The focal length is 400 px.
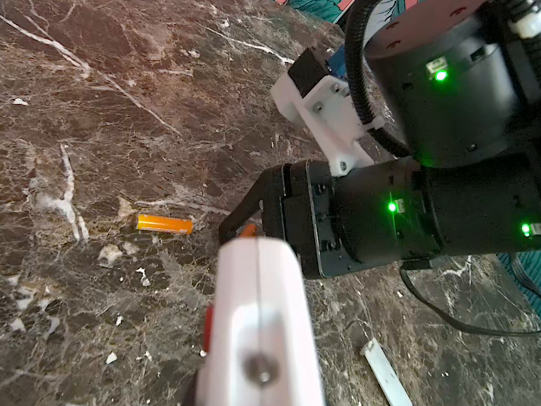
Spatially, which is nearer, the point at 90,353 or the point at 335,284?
the point at 90,353

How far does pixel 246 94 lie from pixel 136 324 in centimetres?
28.5

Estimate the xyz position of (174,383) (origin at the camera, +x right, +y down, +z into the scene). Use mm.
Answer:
(-58, 99, 249)

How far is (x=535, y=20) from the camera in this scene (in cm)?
14.5

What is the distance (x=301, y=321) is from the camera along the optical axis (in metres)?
0.062

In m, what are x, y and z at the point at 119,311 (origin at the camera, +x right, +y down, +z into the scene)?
(-0.093, 0.060, 0.248)

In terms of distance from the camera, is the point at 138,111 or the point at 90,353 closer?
the point at 90,353

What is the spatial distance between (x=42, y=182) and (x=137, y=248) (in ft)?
0.241

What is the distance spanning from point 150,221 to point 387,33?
0.622ft

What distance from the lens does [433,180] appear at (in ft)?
0.693

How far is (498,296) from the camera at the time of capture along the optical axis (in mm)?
599

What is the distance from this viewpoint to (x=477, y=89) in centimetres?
16.1

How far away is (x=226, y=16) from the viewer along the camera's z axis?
52.8cm

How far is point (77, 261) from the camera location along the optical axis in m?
0.245

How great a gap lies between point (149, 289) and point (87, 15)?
255mm

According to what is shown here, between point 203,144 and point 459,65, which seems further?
point 203,144

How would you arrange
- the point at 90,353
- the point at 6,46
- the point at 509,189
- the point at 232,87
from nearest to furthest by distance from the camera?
the point at 509,189, the point at 90,353, the point at 6,46, the point at 232,87

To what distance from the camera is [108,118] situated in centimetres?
31.3

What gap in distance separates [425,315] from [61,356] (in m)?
0.368

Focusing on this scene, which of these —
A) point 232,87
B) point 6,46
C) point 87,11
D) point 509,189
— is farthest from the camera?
point 232,87

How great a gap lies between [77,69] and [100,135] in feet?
0.213

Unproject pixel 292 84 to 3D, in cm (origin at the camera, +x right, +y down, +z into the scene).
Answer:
(1.5, -8.1, 28.2)

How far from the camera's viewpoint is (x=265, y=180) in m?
0.259
